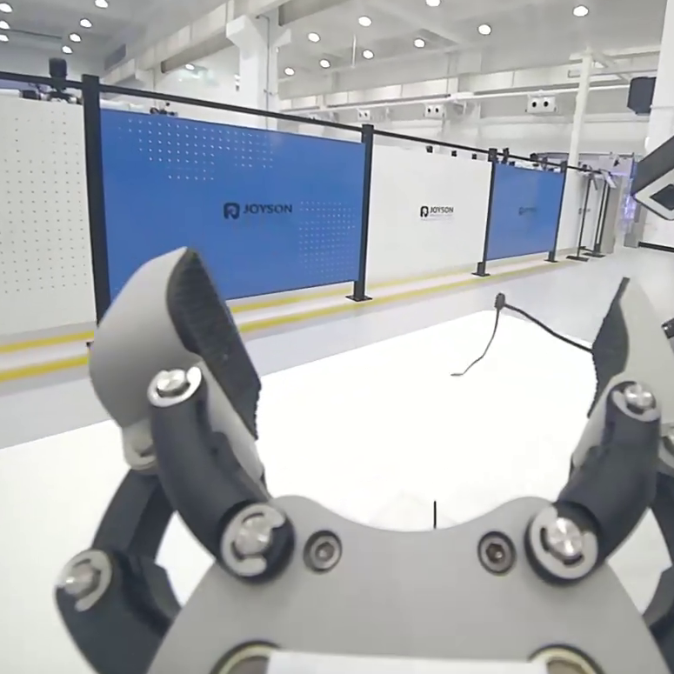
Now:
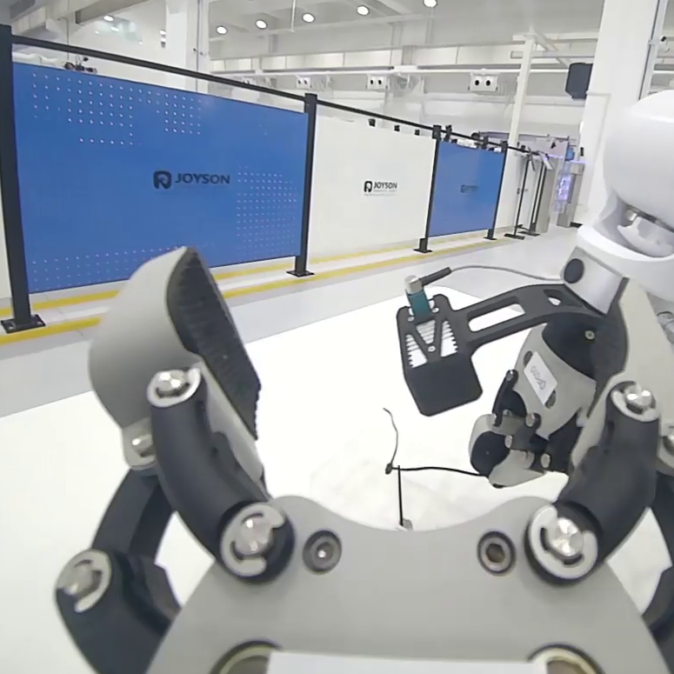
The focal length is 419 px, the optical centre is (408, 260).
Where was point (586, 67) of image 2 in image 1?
[649, 81]
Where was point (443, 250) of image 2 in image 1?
[501, 274]
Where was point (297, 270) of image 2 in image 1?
[356, 295]
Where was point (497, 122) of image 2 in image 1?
[557, 142]
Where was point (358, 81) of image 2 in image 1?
[416, 110]
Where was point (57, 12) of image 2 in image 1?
[145, 63]
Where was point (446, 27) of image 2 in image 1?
[502, 53]
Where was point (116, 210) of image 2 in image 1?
[189, 239]
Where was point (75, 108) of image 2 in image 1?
[155, 147]
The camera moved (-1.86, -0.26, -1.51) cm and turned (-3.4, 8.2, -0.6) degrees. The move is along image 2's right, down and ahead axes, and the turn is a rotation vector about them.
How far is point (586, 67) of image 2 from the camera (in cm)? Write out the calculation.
In image 1: (649, 81)
Lens distortion: small
Without the rotation = (649, 81) rotated by (3.4, -8.2, 0.6) degrees = (582, 66)
Parallax in x = 582 - 586 = -4 px, too small to triangulate
Depth by eye: about 478.5 cm
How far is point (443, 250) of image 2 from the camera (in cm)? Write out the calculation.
In image 1: (501, 274)
Lens distortion: small
Without the rotation = (501, 274) rotated by (3.4, -8.2, 0.6) degrees = (440, 250)
Parallax in x = 440 - 443 = -3 px, too small to triangulate
Depth by eye: about 395.8 cm
